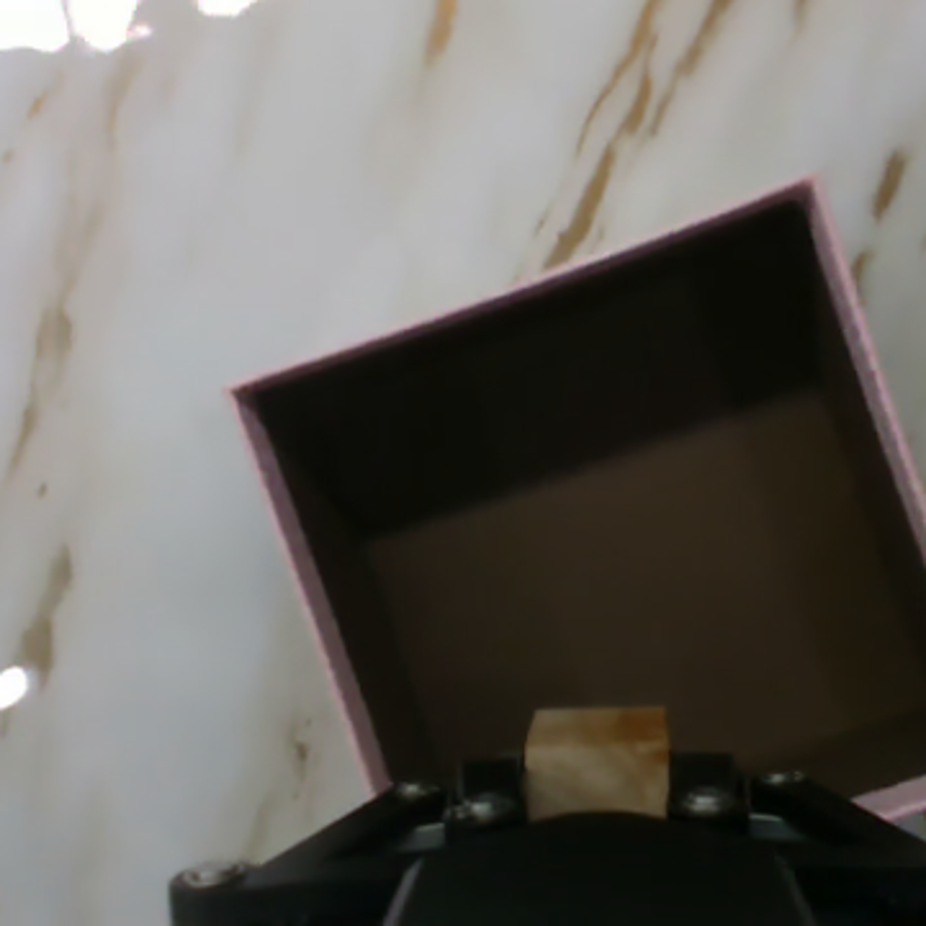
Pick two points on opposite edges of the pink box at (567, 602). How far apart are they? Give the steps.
Actual size ~ 14.3 cm
Edge pixels: (337, 686), (915, 476)
Size in the image = sqrt((915 - 337)**2 + (686 - 476)**2) = 615 px
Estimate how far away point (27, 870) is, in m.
0.335
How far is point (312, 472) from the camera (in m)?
0.311
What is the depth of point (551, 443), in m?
0.333
